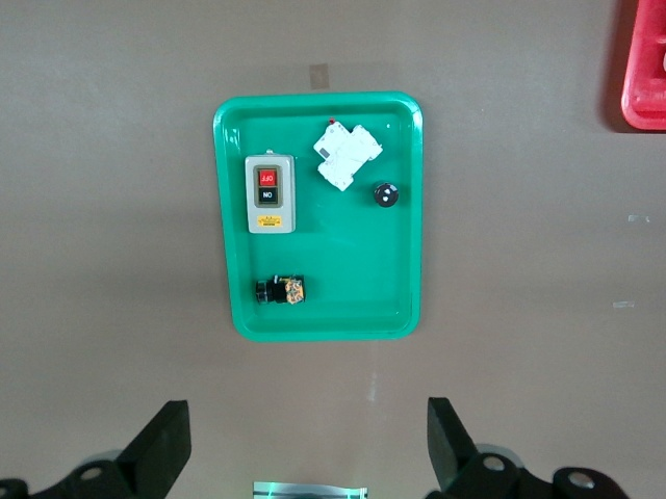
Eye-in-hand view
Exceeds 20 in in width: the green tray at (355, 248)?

No.

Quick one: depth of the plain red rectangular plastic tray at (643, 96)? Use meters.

0.508 m.

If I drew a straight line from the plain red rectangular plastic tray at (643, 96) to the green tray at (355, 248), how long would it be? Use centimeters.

41.6 cm.

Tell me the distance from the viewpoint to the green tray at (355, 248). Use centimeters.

56.9 cm.

